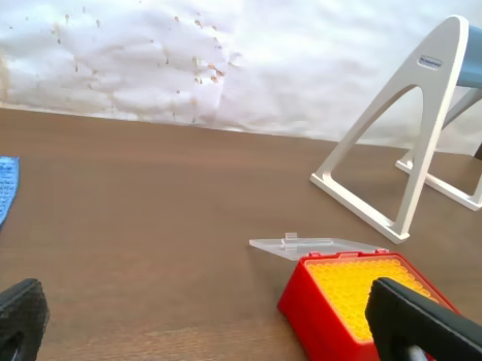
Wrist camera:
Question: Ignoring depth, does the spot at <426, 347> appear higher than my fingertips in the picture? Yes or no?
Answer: no

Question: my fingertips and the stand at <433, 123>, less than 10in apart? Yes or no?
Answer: no

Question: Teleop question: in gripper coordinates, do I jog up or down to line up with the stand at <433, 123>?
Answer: down

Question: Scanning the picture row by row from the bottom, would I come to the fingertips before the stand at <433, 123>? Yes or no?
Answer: yes

